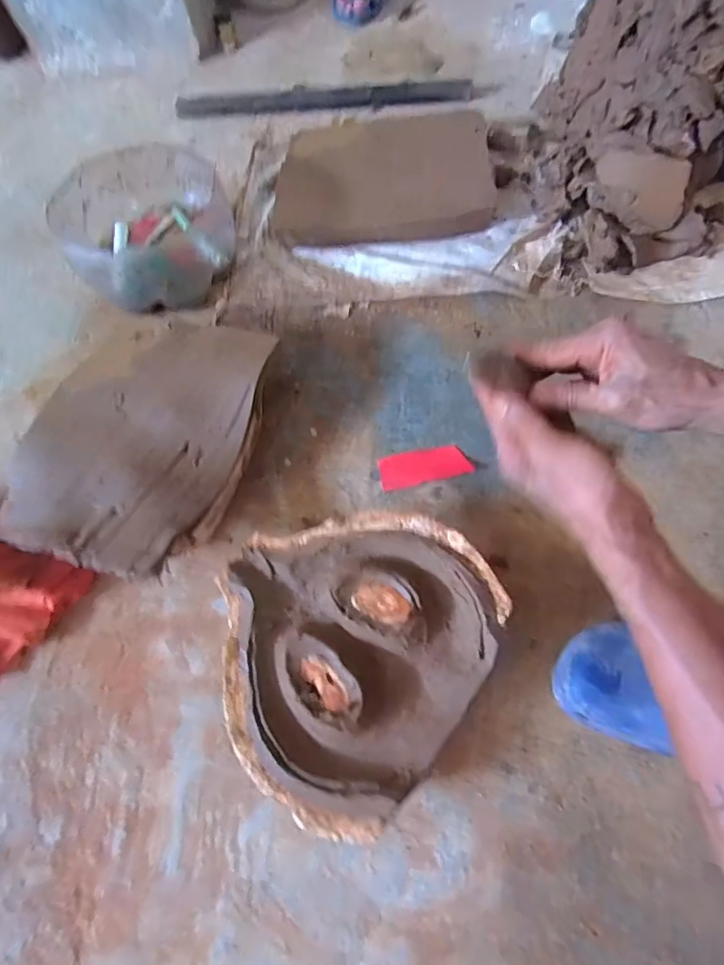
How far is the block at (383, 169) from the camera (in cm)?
79.2
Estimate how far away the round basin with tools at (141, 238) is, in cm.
72.6
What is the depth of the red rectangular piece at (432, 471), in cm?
59.7
